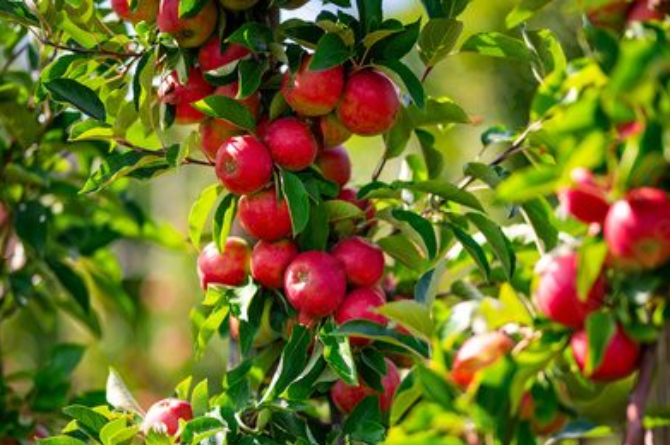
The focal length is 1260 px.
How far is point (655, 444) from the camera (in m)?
1.166
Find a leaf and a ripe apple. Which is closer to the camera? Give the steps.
Leaf: pixel (77, 96), depth ≈ 152.9 cm
Ripe apple: pixel (643, 230), depth ≈ 103.9 cm
Compare the depths: 103.9 < 152.9
Answer: ripe apple
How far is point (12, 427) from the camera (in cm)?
191.4
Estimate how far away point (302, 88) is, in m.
1.423
